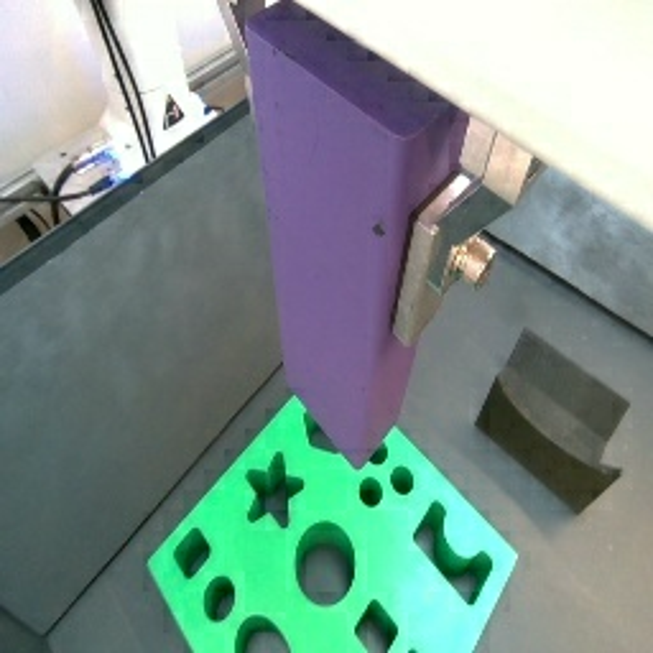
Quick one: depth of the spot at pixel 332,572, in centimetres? Around 38 cm
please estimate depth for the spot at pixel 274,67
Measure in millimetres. Around 118 mm
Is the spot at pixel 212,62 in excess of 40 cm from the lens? Yes
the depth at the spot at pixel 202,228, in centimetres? Around 44 cm
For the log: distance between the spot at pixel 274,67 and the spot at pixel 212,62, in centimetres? Around 95 cm
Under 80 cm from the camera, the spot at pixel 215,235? Yes
